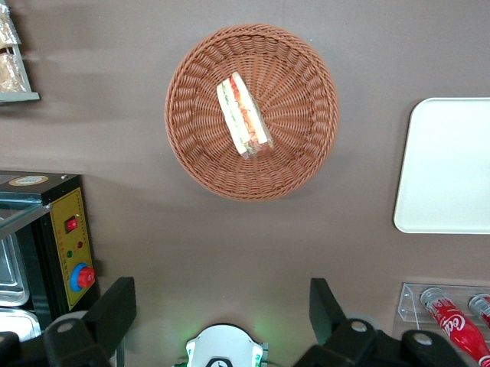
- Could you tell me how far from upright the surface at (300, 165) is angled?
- 33°.
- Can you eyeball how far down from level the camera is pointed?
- 72°.
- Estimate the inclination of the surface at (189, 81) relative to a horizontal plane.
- 61°.
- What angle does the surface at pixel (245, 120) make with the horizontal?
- 42°.
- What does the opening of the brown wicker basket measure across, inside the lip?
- 27.4 cm.
